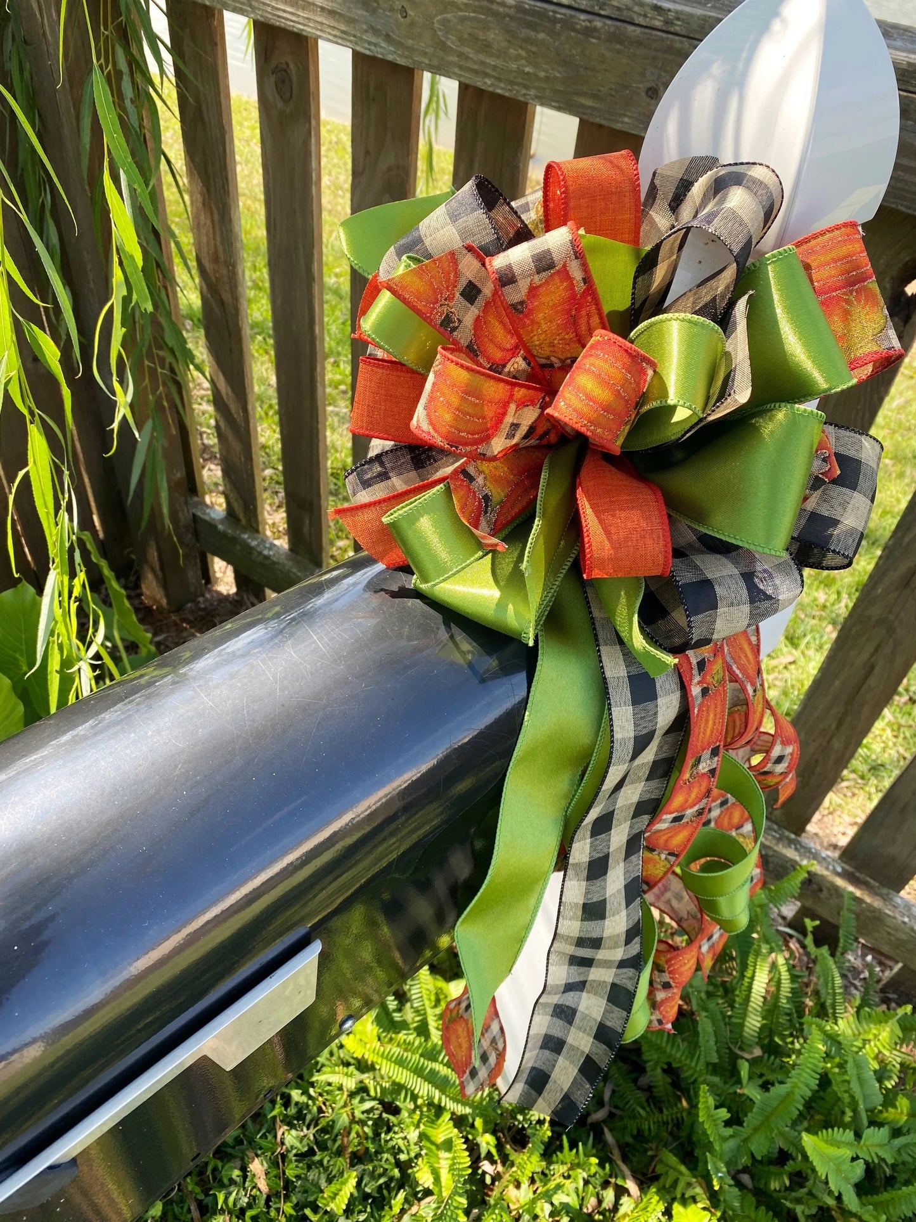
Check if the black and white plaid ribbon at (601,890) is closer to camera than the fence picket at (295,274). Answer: yes
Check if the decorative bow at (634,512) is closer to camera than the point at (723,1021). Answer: yes
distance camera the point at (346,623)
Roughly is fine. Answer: 81 cm
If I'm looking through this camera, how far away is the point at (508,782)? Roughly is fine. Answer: 79 cm
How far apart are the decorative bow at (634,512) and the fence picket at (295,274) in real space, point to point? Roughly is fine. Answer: 90 cm
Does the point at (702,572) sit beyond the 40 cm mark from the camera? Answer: yes
